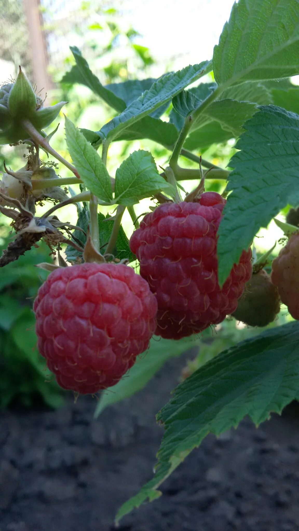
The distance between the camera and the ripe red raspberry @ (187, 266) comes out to 5.4in.
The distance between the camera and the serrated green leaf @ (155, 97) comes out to 5.9in.
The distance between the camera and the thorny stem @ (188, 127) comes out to 5.9in.
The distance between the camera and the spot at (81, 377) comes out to 5.2in.
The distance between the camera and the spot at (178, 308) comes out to 5.4in.
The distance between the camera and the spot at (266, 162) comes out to 5.4in.
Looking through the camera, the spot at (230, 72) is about 5.9in away.
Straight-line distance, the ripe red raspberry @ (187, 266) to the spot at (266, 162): 0.9in.
